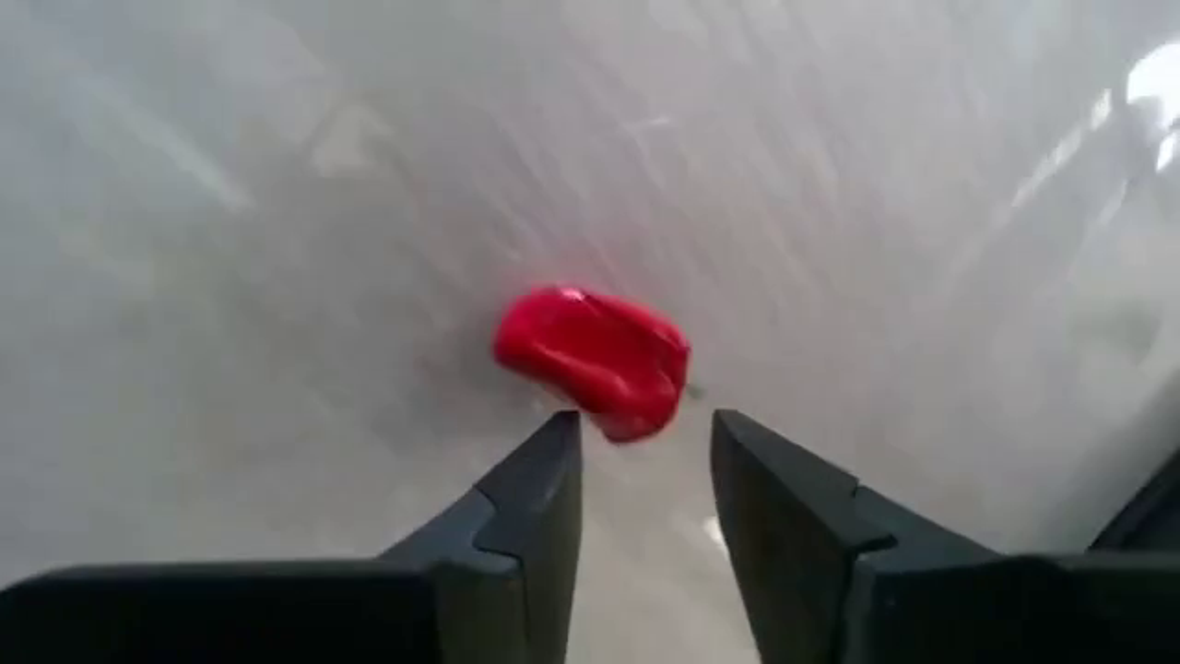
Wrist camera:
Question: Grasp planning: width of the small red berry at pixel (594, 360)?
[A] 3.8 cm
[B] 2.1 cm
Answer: B

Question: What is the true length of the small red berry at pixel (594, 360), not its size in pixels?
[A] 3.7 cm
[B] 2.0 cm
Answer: A

